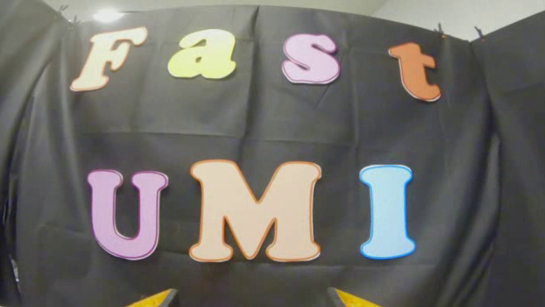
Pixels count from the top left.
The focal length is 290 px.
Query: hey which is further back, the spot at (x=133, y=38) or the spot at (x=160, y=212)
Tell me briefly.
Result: It's the spot at (x=133, y=38).
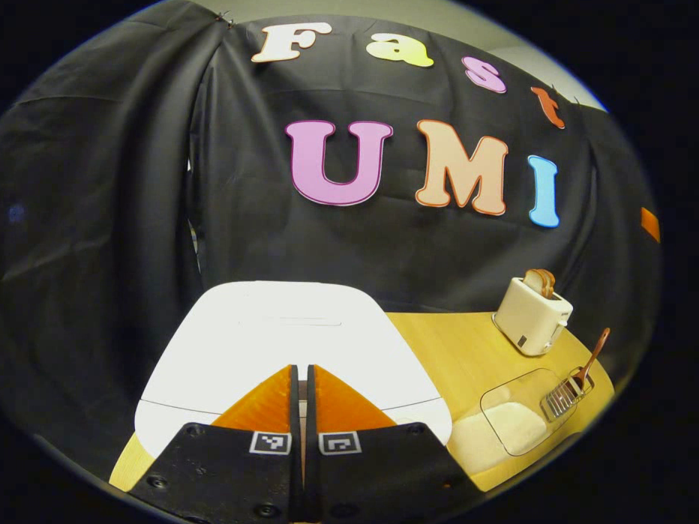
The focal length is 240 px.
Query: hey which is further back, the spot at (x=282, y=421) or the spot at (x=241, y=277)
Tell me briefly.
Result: It's the spot at (x=241, y=277).
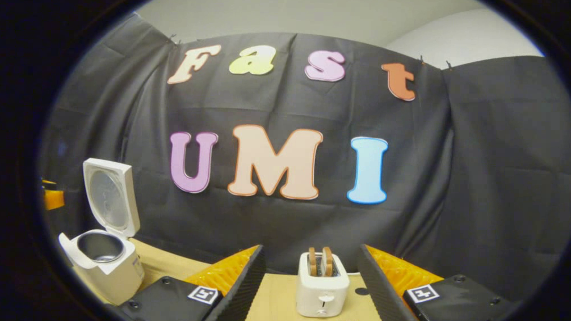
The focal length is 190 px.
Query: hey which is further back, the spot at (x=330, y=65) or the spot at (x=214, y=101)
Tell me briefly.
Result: It's the spot at (x=330, y=65).
